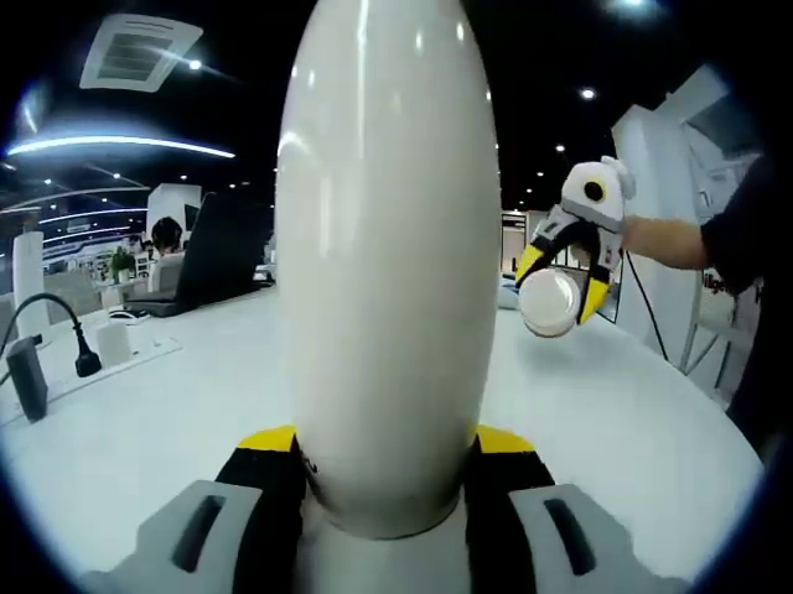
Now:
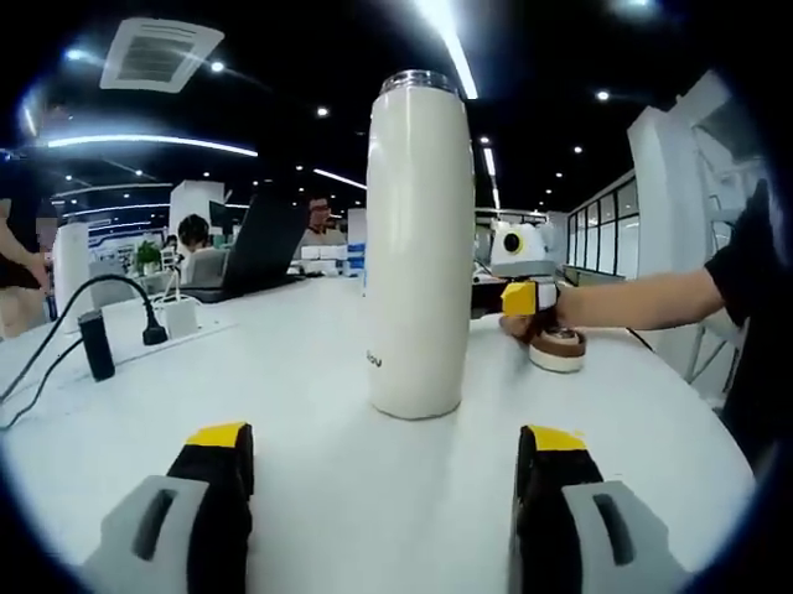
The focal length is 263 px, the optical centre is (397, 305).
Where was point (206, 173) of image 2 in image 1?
[183, 176]
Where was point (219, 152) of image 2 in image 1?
[196, 154]
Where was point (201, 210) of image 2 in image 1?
[176, 215]
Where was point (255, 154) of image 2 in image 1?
[232, 155]
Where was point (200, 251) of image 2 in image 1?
[165, 258]
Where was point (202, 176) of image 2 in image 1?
[179, 179]
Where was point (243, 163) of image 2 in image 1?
[220, 165]
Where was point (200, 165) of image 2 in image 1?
[177, 167]
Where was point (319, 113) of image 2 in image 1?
hidden
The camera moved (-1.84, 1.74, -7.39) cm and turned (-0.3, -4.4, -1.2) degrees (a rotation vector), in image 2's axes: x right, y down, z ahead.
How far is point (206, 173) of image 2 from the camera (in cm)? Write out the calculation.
Same point in image 1: (183, 176)
Lens distortion: too large to triangulate
Depth by eye ≈ 379.1 cm
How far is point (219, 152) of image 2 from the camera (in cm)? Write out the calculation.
Same point in image 1: (196, 154)
Lens distortion: too large to triangulate
Depth by eye ≈ 323.4 cm
